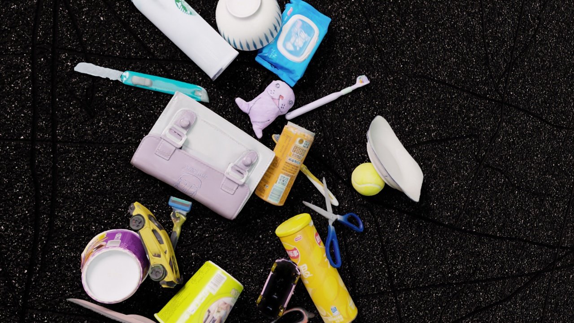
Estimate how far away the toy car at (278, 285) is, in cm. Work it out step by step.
Edge pixels: (291, 261), (266, 317)
True size parallel to the image plane ≈ 11.3 cm
Apparent size = sqrt((291 - 266)^2 + (317 - 261)^2) = 61 px
Focal length ≈ 410 px
Depth = focal length * true size / apparent size = 410 * 11.3 / 61 = 76.0 cm
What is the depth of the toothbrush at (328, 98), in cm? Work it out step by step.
Edge pixels: (285, 117), (367, 78)
True size parallel to the image plane ≈ 17.8 cm
Apparent size = sqrt((367 - 285)^2 + (117 - 78)^2) = 91 px
Depth = focal length * true size / apparent size = 410 * 17.8 / 91 = 80.2 cm
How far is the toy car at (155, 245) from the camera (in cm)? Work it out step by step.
Edge pixels: (138, 202), (170, 287)
True size parallel to the image plane ≈ 14.9 cm
Apparent size = sqrt((170 - 138)^2 + (287 - 202)^2) = 91 px
Depth = focal length * true size / apparent size = 410 * 14.9 / 91 = 67.1 cm
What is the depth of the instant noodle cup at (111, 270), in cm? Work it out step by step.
Edge pixels: (115, 229), (115, 303)
True size parallel to the image plane ≈ 11.7 cm
Apparent size = 303 - 229 = 74 px
Depth = focal length * true size / apparent size = 410 * 11.7 / 74 = 64.8 cm
